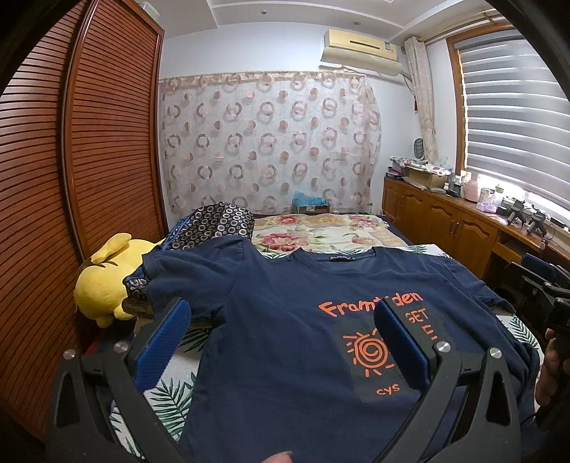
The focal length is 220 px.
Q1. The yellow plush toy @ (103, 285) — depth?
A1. 0.45 metres

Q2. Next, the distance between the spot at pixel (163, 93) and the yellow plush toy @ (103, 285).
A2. 2.12 metres

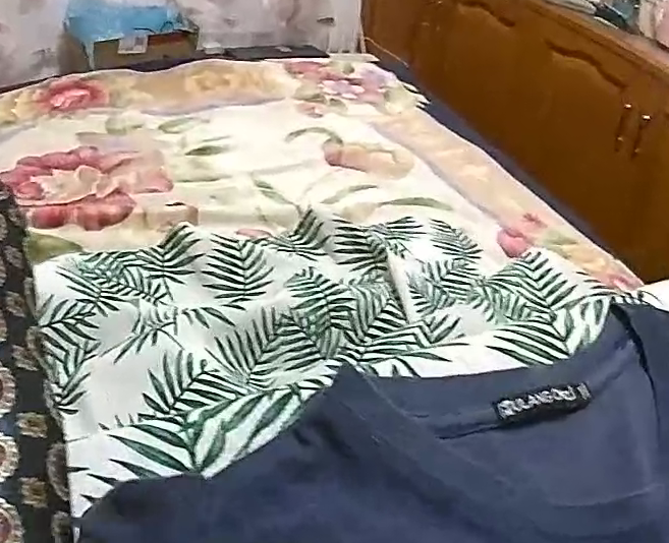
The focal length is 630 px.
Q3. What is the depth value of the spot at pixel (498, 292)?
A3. 0.66 metres

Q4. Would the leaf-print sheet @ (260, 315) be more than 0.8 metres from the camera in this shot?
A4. nope

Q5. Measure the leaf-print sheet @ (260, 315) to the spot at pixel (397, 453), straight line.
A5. 0.40 metres

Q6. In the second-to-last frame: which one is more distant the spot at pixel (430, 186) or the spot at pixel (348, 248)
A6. the spot at pixel (430, 186)

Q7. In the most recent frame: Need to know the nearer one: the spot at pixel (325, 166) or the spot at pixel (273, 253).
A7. the spot at pixel (273, 253)

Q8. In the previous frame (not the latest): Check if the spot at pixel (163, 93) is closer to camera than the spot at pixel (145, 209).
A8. nope

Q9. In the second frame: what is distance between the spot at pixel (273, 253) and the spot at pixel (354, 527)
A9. 0.52 metres

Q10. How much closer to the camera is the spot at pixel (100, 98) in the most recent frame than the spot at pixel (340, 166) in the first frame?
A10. 1.04 metres

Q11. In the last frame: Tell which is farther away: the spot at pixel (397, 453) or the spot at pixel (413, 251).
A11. the spot at pixel (413, 251)

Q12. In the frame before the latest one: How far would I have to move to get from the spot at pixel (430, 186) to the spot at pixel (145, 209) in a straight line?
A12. 2.09 metres

